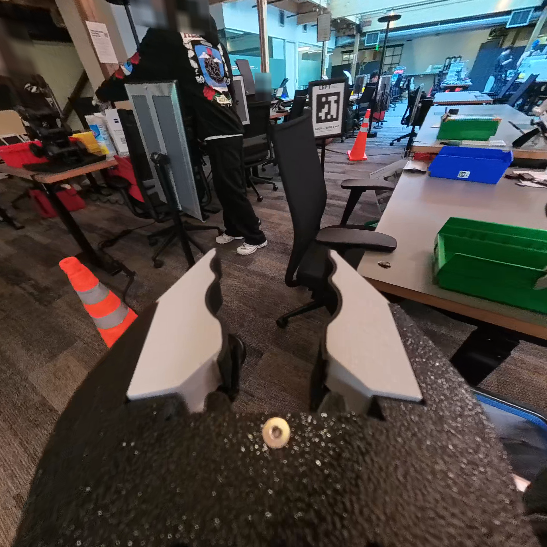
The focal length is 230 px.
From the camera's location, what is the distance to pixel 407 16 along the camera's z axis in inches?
190.50

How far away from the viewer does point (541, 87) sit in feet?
11.90

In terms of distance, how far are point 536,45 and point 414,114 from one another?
293.6cm

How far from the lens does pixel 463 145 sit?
4.323 ft

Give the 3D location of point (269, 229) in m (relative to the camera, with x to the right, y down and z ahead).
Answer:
(-0.035, -0.434, 2.250)

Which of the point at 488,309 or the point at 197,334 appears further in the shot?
the point at 488,309

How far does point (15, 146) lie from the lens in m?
1.45

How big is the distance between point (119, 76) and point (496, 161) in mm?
1850

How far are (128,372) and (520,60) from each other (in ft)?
23.52

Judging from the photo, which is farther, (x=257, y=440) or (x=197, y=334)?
(x=197, y=334)

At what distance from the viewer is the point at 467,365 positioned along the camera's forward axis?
695 millimetres

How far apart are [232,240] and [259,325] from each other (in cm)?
101.7

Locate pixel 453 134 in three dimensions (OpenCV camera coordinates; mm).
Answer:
(1097, -846, 1402)

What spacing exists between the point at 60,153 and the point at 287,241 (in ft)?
5.19

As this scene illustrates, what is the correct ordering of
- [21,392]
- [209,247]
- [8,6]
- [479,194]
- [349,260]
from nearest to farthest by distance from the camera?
[349,260] → [479,194] → [21,392] → [209,247] → [8,6]

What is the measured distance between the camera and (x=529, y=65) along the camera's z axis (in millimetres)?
3961

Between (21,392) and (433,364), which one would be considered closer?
(433,364)

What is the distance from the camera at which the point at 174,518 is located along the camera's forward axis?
0.128ft

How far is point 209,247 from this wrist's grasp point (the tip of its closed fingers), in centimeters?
198.8

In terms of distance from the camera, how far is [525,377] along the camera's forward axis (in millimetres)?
1054

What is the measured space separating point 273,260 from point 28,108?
5.382 ft

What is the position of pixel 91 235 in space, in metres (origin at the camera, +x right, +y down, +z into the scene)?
(-1.861, -0.388, 2.340)

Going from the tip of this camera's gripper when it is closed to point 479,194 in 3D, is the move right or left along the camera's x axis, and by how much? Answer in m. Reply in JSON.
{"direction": "right", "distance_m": 0.880}

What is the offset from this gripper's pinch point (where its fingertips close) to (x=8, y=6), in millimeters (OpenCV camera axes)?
(-5122, -5161, 4291)

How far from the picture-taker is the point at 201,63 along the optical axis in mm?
1235

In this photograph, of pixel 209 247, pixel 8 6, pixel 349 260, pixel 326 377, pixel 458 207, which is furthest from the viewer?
pixel 8 6

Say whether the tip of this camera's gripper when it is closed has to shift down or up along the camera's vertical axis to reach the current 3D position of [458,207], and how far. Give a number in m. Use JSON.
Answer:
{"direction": "up", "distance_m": 0.242}
